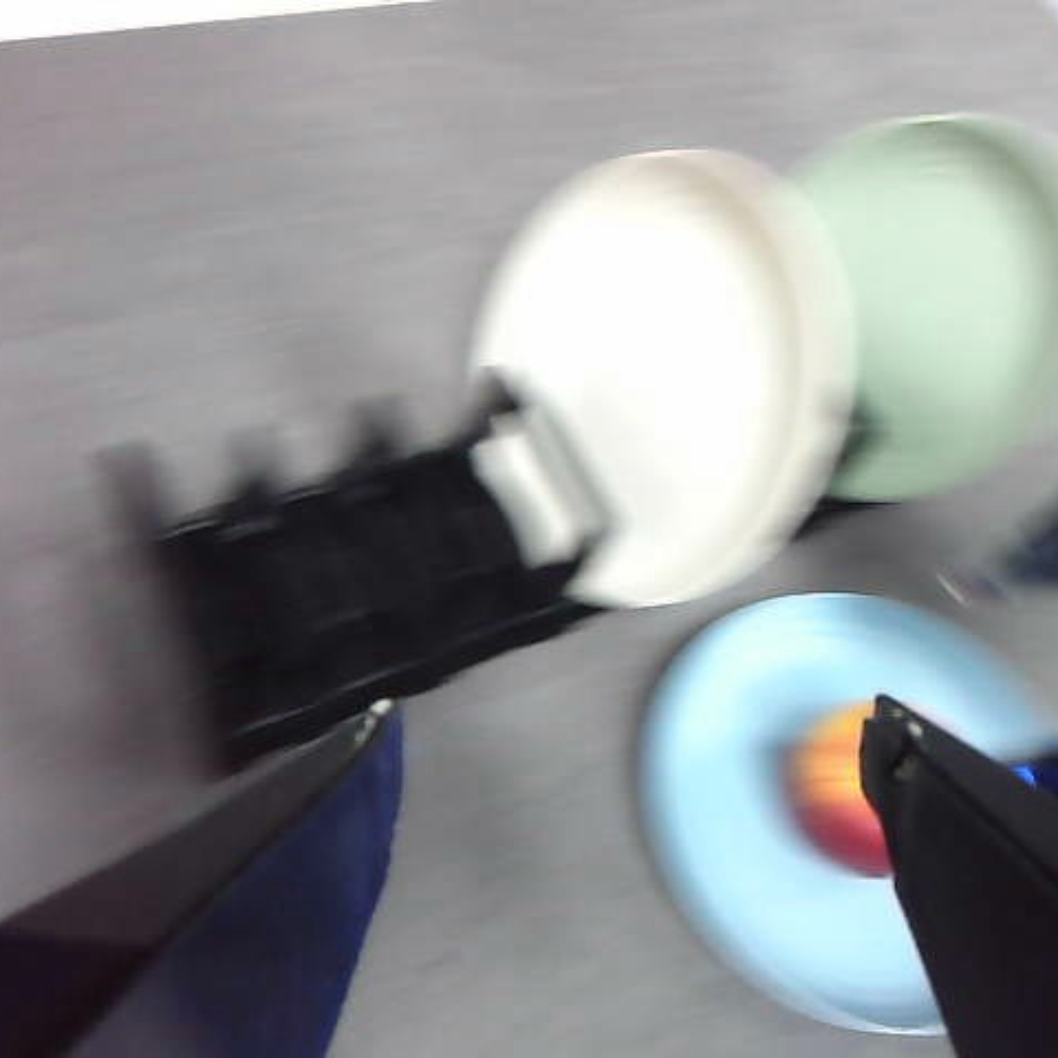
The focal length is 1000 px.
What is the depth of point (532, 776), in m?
0.444
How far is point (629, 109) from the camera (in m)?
0.748
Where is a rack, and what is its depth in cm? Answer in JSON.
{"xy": [358, 583], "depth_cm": 45.7}
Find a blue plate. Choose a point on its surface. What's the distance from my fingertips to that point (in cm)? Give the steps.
Where the fingertips would meet: pixel (635, 732), depth: about 13.3 cm
Blue plate: pixel (719, 752), depth: about 46.5 cm
Ahead = object depth - fingertip depth = 46.5 - 13.3 = 33.2 cm
Right of the fingertips: about 3.9 cm
Down from the fingertips: about 7.7 cm
Total distance = sqrt(ahead^2 + right^2 + down^2) = sqrt(33.2^2 + 3.9^2 + 7.7^2) = 34.3 cm
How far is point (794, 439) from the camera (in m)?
0.399
